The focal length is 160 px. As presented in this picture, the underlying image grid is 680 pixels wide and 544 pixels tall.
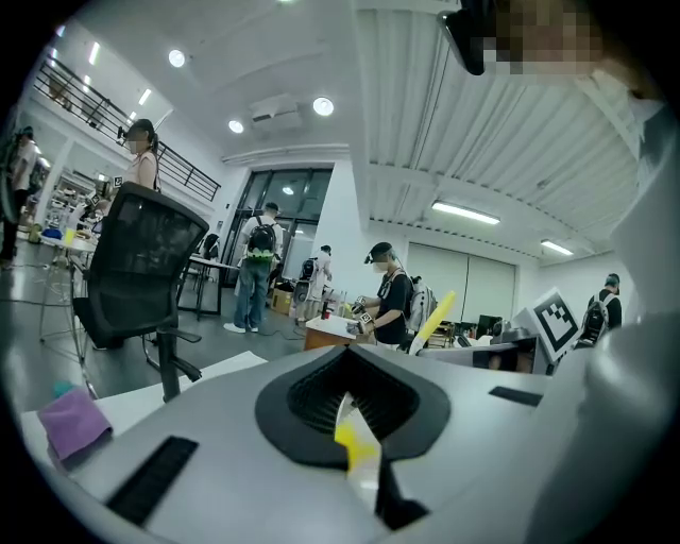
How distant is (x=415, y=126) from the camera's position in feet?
4.428

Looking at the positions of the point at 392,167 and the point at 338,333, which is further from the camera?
the point at 392,167

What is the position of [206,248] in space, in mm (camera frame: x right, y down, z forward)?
(-4320, -694, 4219)

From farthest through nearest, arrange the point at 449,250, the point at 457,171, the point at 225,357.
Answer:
the point at 449,250
the point at 457,171
the point at 225,357

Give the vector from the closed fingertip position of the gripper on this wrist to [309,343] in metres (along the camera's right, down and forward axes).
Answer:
(-0.276, 0.557, 1.132)

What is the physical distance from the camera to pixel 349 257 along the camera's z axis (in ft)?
13.275

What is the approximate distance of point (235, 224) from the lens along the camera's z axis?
488.8cm

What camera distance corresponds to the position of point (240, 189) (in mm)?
4835

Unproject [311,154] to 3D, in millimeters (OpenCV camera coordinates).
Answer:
(-986, -3743, 4520)

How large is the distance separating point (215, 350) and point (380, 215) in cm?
393.0

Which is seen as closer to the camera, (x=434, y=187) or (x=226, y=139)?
(x=434, y=187)

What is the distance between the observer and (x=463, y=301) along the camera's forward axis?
145.92 inches

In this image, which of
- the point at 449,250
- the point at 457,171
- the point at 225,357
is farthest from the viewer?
the point at 449,250

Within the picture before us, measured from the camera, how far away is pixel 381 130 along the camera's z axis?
1509mm

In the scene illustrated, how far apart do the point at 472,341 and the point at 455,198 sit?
10.575 feet

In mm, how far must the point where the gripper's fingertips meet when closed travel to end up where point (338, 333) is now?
1206

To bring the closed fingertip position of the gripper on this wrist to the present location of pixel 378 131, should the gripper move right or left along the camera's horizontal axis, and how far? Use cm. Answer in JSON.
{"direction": "right", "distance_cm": 42.2}

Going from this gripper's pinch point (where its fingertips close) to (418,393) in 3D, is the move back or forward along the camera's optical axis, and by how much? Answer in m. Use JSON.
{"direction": "back", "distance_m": 0.057}

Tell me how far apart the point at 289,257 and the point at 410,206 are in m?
3.506

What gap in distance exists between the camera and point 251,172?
5.037 m

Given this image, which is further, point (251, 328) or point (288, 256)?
point (288, 256)

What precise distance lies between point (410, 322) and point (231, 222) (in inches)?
240.10

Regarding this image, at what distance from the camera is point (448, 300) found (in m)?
0.187

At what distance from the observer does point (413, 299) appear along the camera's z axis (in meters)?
1.308

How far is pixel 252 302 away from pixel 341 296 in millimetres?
2128

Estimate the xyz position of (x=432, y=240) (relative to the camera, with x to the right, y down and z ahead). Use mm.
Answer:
(2380, -768, 3869)

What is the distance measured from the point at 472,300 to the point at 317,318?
439.4 cm
